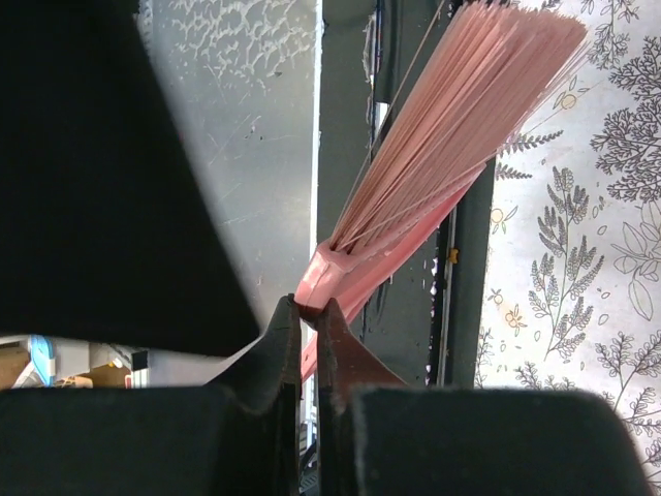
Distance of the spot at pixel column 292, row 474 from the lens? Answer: about 5.6 cm
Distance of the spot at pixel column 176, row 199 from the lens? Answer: about 7.9 cm
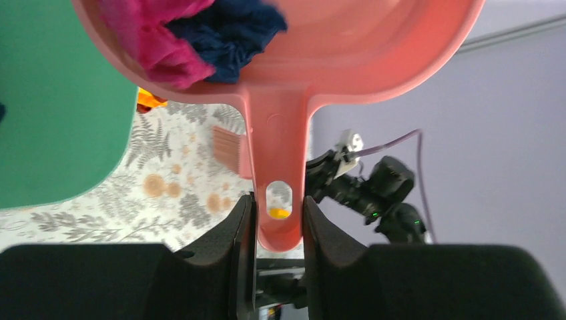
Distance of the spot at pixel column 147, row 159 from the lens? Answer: about 47.8 cm
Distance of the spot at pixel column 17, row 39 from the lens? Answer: about 21.5 cm
